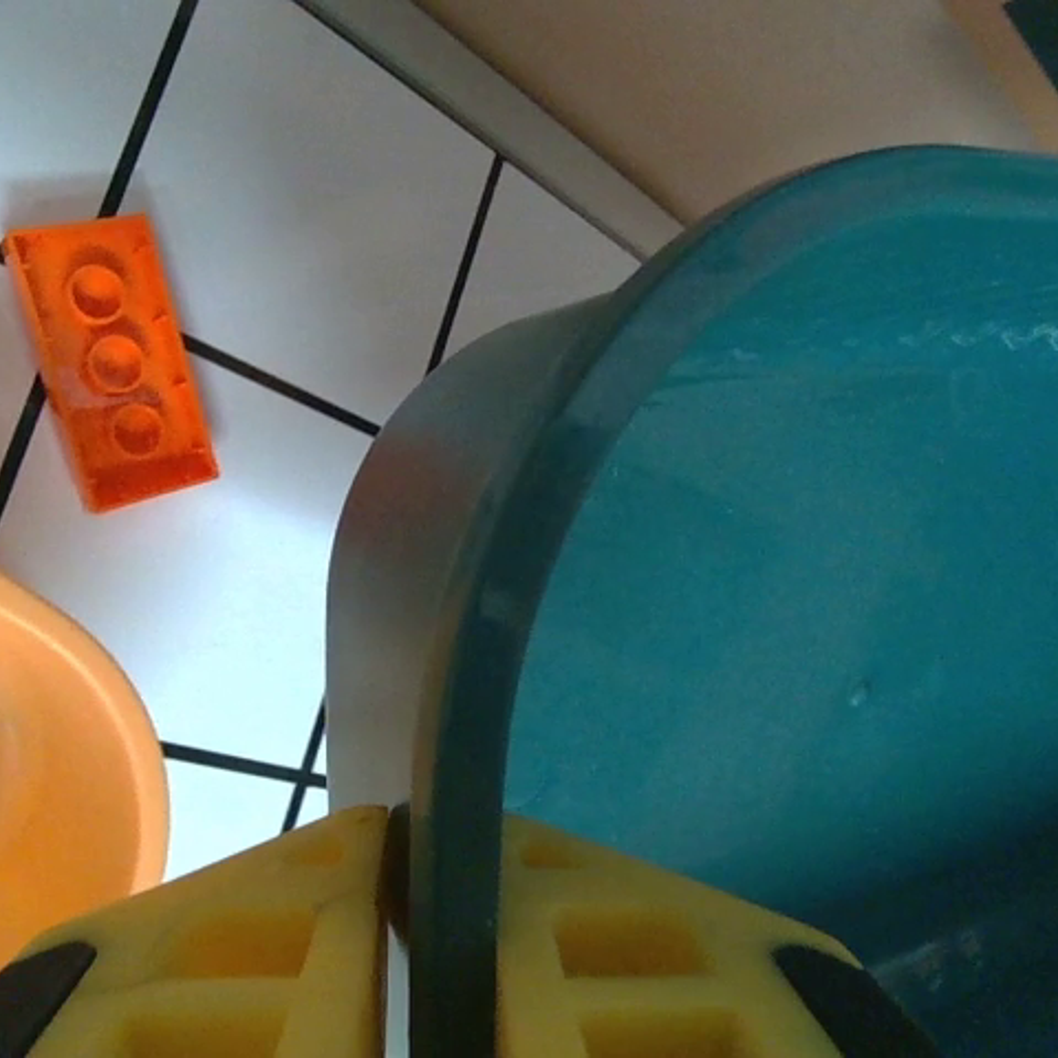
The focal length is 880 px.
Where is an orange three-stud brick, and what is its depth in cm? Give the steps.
Location: (93, 285)
Edges: (72, 225), (152, 494)
Size in the image = sqrt((152 - 72)^2 + (494 - 225)^2) = 281 px
True size: about 6.3 cm
Distance = focal length * true size / size in the image = 880 * 6.3 / 281 = 19.7 cm
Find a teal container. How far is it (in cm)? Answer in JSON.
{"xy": [735, 567], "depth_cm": 14.6}
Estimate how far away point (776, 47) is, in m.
0.246
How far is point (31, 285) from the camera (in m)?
0.192
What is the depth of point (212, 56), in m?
0.220
